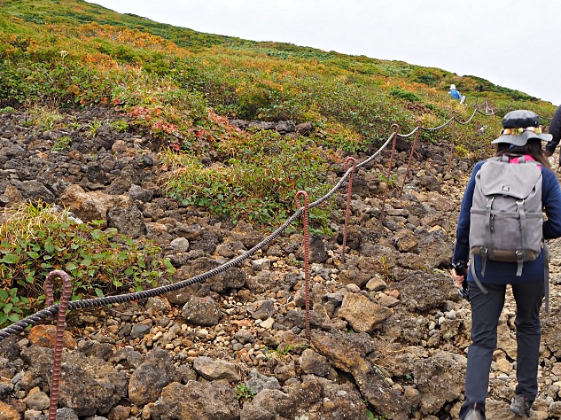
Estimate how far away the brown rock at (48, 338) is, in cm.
381.1
